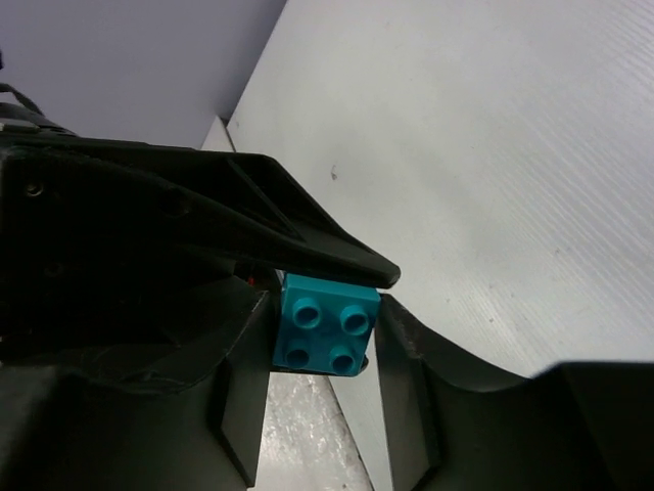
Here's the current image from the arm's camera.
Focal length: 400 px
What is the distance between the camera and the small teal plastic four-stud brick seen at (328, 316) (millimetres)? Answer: 132
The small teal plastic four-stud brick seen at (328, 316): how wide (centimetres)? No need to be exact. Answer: 3
